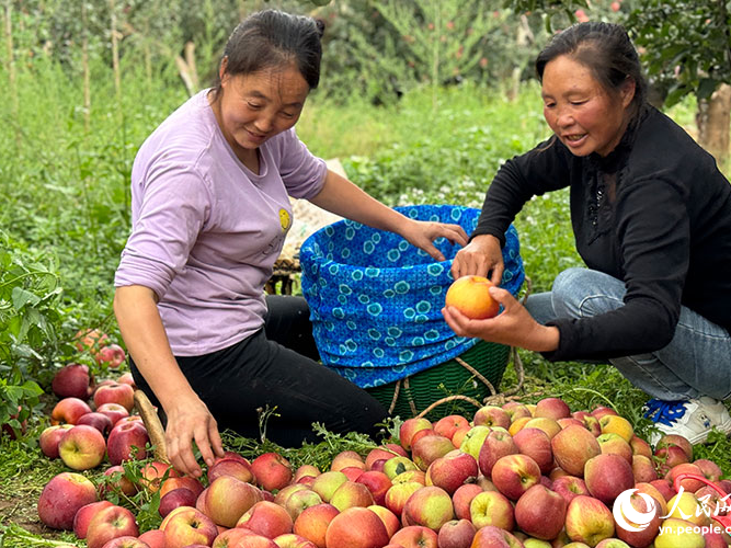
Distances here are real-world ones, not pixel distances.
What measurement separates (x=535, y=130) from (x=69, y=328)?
14.7 feet

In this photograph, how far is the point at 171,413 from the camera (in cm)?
193

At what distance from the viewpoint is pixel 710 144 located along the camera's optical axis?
646 centimetres

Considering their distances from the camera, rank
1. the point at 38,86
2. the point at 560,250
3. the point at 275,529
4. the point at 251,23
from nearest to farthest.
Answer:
1. the point at 275,529
2. the point at 251,23
3. the point at 560,250
4. the point at 38,86

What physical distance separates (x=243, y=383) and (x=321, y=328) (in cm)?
39

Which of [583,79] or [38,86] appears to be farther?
[38,86]

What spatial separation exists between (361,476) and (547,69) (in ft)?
3.61

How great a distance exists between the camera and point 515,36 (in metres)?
12.0

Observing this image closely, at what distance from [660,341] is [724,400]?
75 centimetres

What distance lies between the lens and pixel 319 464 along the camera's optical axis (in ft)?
8.01

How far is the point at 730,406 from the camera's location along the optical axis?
9.16ft

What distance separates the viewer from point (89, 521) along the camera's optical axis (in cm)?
206

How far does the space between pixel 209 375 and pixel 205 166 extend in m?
0.59

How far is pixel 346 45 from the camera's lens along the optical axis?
1103cm

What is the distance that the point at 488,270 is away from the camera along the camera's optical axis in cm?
263

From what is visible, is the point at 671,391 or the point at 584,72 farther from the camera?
the point at 671,391

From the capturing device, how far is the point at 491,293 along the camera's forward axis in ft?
6.25

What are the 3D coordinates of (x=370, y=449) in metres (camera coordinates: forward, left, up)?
(2.37, -0.01, -0.48)

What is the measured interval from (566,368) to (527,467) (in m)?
1.39

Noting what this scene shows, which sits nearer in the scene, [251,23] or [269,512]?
[269,512]

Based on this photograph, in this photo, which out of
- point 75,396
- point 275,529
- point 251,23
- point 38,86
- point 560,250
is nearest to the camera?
point 275,529

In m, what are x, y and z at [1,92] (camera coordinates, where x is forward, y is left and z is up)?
(5.16, 2.12, 1.06)

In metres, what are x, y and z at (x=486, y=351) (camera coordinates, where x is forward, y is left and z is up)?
(2.74, -0.38, -0.24)
